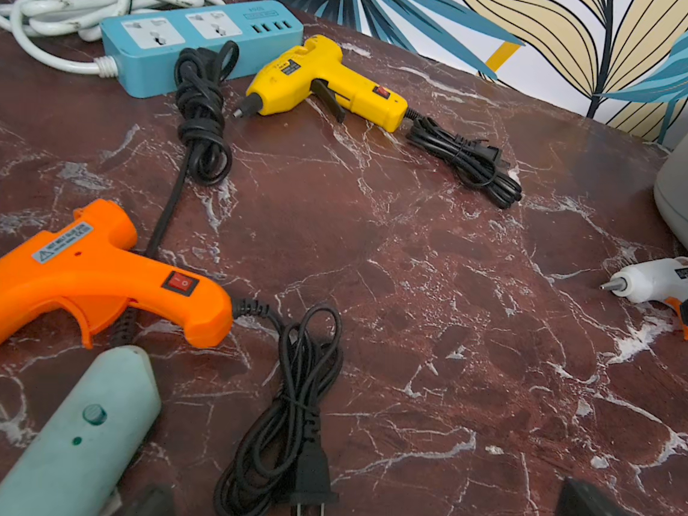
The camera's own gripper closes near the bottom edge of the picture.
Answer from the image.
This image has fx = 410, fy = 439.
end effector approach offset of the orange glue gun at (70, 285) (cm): 10.7
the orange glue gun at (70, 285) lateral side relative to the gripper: left
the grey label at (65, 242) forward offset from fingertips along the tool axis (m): 0.127
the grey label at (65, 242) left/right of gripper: left
